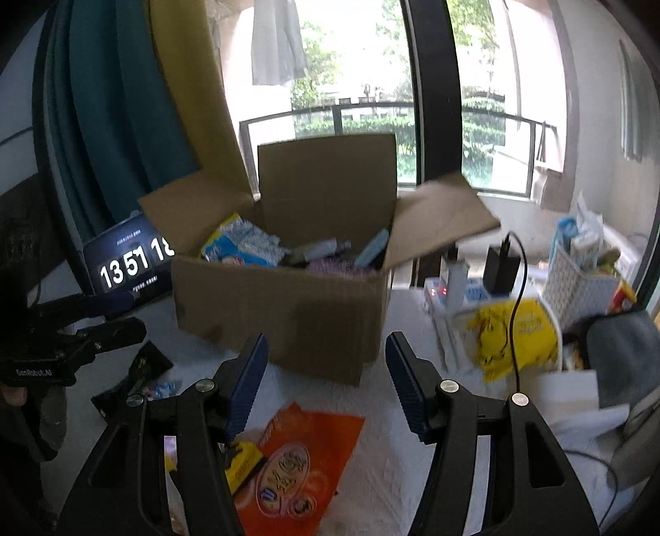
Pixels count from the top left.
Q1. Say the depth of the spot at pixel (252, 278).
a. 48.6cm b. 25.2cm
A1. b. 25.2cm

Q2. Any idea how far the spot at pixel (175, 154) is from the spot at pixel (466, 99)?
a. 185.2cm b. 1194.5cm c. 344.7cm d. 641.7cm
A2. a. 185.2cm

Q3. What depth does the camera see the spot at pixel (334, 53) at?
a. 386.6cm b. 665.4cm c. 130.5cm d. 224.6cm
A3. c. 130.5cm

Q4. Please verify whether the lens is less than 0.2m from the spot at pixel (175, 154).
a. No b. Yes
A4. a. No

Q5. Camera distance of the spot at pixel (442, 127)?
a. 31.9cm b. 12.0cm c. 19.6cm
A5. a. 31.9cm

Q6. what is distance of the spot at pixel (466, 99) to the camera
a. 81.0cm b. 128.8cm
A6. b. 128.8cm

